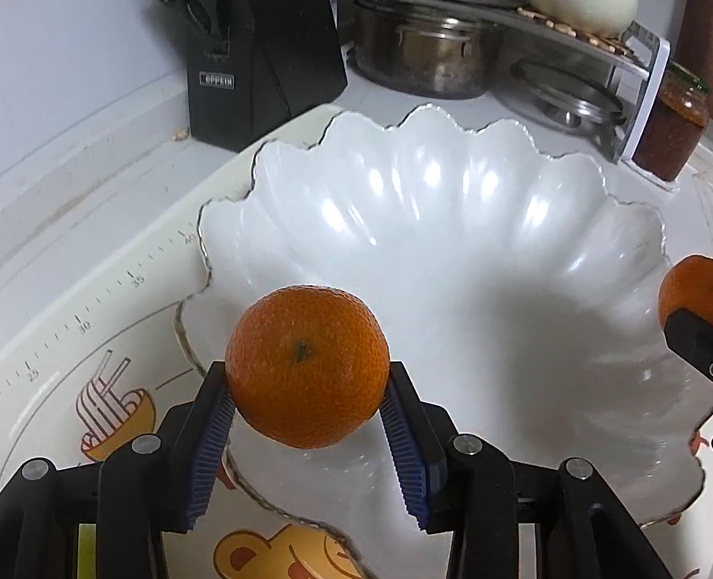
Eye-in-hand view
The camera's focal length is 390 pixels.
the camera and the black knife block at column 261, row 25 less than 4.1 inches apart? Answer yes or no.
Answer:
No.
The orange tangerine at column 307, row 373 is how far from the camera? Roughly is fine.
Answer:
Roughly 4 inches.
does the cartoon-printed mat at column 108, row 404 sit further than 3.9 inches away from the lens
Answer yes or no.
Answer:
Yes.
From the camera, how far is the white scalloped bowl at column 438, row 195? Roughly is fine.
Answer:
Roughly 10 inches.
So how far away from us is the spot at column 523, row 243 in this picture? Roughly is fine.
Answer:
Roughly 10 inches.
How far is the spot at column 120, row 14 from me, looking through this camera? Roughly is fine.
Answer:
Roughly 9 inches.
